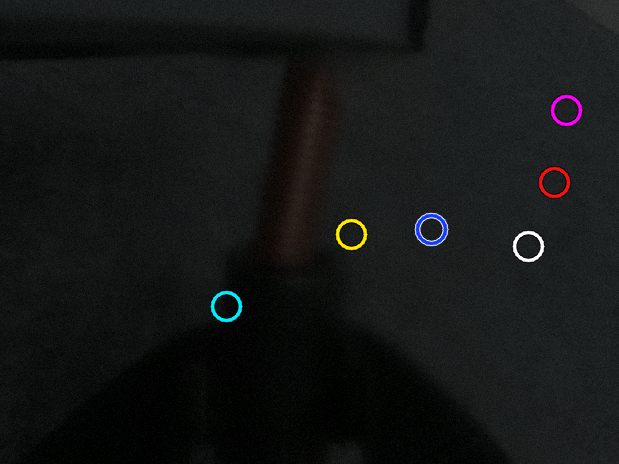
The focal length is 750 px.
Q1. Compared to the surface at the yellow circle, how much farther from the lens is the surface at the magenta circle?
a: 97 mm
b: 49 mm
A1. a: 97 mm

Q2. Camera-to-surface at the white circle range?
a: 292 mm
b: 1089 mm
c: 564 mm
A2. a: 292 mm

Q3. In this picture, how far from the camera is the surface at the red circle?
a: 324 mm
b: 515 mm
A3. a: 324 mm

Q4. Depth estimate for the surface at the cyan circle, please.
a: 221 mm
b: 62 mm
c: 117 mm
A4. c: 117 mm

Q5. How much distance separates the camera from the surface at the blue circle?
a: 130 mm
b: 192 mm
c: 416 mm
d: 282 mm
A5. d: 282 mm

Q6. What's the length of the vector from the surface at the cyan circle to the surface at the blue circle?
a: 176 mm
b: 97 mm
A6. a: 176 mm

